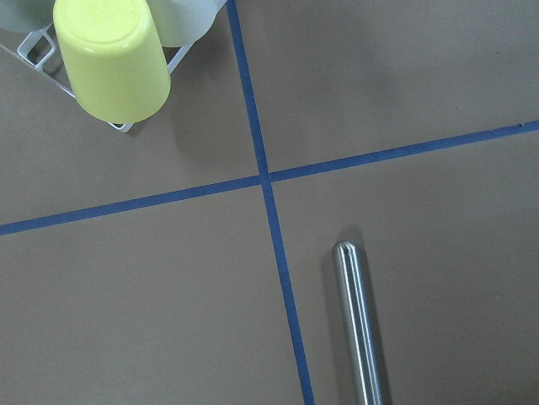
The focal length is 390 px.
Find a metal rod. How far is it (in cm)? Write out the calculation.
Pixel: (345, 251)
Opposite edges: (346, 325), (368, 321)
Size in the image = sqrt((368 - 346)**2 + (325 - 321)**2) = 22 px
Actual size ~ 2.1 cm
Distance = focal length * actual size / size in the image = 390 * 2.1 / 22 = 37.2 cm
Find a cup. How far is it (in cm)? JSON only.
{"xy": [21, 16], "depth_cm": 30.2}
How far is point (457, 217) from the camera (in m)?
0.389
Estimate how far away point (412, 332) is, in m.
0.384
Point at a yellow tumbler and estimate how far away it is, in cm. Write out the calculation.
Pixel: (111, 50)
Opposite edges: (67, 69), (159, 43)
Size in the image = sqrt((159 - 67)**2 + (69 - 43)**2) = 96 px
Actual size ~ 6.3 cm
Distance = focal length * actual size / size in the image = 390 * 6.3 / 96 = 25.6 cm
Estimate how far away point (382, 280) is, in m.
0.386
